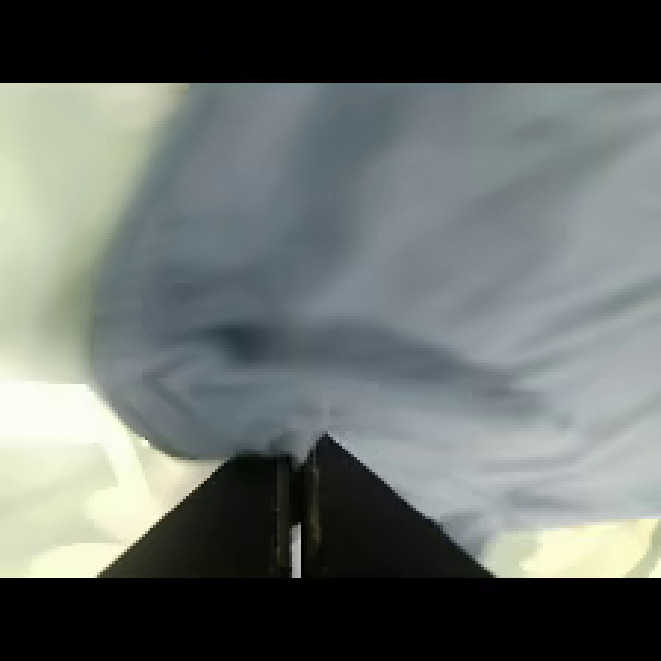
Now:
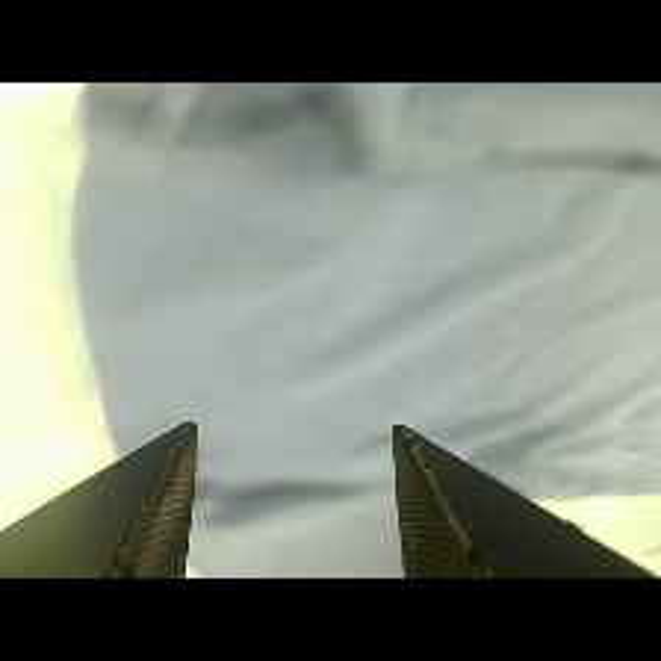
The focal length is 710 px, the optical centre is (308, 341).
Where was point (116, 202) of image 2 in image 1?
out of view
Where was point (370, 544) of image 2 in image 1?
out of view
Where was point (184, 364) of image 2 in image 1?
out of view
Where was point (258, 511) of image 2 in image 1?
out of view
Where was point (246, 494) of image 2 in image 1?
out of view
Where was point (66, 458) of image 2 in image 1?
out of view
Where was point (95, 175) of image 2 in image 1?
out of view
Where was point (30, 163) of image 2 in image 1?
out of view
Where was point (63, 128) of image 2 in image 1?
out of view
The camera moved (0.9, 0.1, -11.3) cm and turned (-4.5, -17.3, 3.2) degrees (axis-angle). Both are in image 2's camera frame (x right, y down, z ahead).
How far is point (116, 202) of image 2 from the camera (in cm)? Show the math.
Same point in image 1: out of view, so can't triangulate
Depth by eye ≈ 21.6 cm
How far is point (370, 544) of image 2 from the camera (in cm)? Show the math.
Same point in image 1: out of view, so can't triangulate
Depth by eye ≈ 38.6 cm
